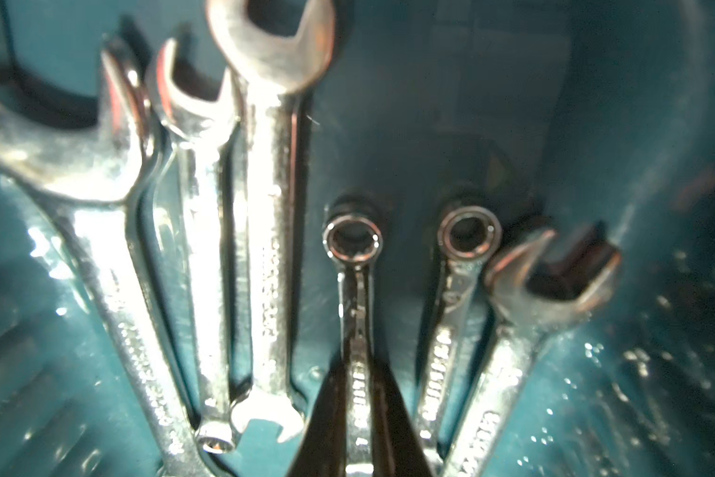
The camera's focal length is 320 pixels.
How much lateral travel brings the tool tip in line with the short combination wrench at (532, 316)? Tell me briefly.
Roughly 4.0 centimeters right.
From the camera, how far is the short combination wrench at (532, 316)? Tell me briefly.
Estimated at 7.3 centimeters.
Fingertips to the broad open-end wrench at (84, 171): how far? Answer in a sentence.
The gap is 8.6 centimeters.
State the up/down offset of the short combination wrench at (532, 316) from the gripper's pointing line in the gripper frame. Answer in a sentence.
Jog 3.4 centimeters up.
